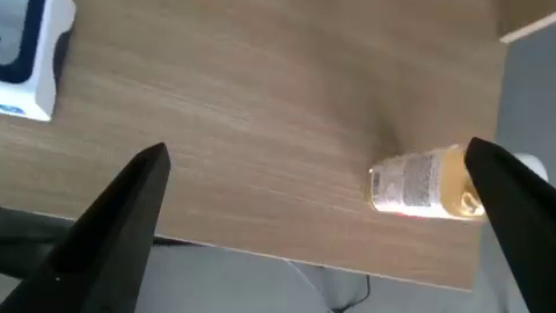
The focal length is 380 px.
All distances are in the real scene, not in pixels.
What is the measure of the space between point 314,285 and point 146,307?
0.495 metres

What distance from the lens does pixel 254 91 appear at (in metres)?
0.405

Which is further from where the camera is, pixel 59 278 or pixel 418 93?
pixel 418 93

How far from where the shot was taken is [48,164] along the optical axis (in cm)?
34.9

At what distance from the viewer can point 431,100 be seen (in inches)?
18.46

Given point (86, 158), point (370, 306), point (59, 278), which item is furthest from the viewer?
point (370, 306)

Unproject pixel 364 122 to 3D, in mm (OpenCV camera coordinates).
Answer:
(101, -40, 441)

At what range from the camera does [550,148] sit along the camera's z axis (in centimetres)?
141.1

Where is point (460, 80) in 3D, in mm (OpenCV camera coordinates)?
(234, -97, 483)

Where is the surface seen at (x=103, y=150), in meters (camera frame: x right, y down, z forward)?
(-0.165, -0.006, 0.362)

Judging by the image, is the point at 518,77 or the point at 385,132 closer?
the point at 385,132

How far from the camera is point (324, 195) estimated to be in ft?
1.382

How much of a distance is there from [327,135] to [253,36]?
0.435 feet

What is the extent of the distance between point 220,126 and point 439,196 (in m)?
0.219

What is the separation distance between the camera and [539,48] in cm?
140.1

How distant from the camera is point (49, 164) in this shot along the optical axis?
0.350 metres

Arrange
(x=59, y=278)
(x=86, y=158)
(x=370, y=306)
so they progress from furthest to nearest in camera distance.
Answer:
(x=370, y=306) > (x=86, y=158) > (x=59, y=278)

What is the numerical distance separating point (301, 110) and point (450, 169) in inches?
6.81

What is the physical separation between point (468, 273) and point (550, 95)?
1290 millimetres

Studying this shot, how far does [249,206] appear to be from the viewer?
0.396 meters

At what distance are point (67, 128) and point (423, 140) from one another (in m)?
0.389

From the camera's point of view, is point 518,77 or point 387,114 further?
point 518,77

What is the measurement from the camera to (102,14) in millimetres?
364
